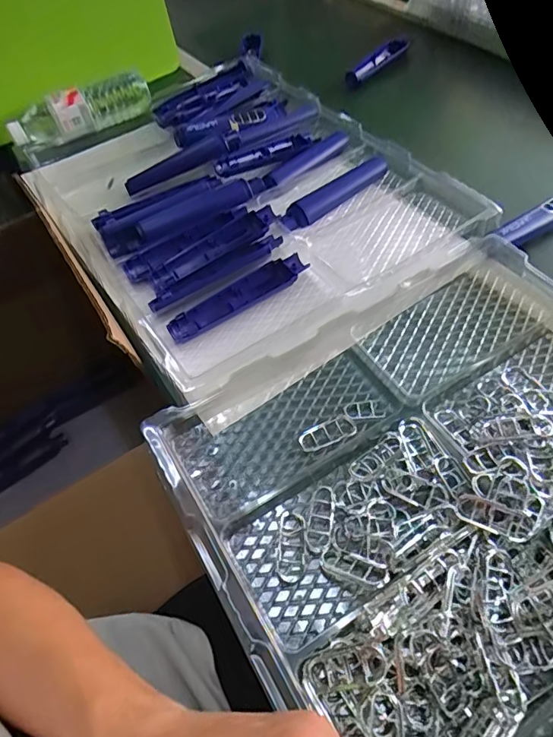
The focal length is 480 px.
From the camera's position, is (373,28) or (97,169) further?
(373,28)

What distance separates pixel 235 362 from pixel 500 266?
318 millimetres

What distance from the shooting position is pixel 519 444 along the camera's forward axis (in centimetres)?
39.1

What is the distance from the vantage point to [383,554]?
14.10 inches

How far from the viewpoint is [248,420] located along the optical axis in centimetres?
44.6

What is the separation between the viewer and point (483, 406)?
43.0 cm

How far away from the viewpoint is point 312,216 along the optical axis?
622 millimetres

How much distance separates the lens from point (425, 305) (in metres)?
0.515

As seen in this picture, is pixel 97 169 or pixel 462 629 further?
pixel 97 169

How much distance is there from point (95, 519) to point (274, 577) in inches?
11.17

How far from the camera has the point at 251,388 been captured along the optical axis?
45.3cm

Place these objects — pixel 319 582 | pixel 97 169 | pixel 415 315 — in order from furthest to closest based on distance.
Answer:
pixel 97 169, pixel 415 315, pixel 319 582

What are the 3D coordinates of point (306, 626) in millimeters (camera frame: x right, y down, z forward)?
(22, 185, 345)

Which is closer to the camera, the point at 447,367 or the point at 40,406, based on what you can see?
the point at 447,367

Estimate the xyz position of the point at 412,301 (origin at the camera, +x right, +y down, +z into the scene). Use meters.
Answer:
(0.145, -0.072, 0.513)

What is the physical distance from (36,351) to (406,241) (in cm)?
67.1

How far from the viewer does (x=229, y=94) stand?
0.773 m

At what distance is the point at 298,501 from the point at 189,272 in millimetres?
293

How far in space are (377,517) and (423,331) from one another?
0.208m

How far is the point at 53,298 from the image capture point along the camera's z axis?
0.784 metres

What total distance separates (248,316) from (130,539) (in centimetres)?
29.4

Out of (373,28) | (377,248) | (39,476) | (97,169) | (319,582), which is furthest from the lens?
(373,28)

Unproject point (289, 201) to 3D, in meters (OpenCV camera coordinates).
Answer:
(0.017, -0.221, 0.636)
